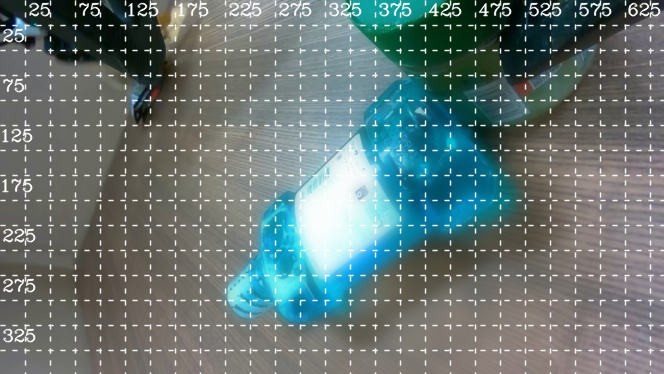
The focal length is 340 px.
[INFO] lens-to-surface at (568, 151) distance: 135 mm
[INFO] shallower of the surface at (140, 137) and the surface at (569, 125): the surface at (569, 125)
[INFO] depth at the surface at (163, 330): 356 mm
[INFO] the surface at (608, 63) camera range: 133 mm
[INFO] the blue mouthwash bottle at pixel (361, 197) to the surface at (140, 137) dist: 641 mm
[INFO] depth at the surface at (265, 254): 196 mm
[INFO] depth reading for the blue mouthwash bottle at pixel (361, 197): 160 mm
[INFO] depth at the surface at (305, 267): 177 mm
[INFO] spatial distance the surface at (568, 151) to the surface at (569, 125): 11 mm
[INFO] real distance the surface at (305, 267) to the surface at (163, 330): 268 mm
